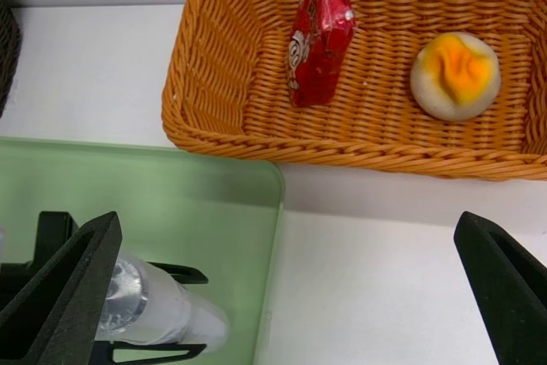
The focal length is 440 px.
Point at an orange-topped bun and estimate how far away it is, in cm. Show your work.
Position in the image: (453, 67)
Edge pixels: (427, 44), (484, 111)
Size in the image = √((484 − 427)² + (111 − 44)²) = 88 px
Physical size ≈ 6.4 cm
Distance = focal length × physical size ÷ size in the image = 440 × 6.4 ÷ 88 = 32.0 cm
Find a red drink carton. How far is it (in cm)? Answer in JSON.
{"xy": [316, 40], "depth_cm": 29.0}
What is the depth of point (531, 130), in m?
0.321
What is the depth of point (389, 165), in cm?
26.7
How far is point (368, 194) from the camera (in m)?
0.355
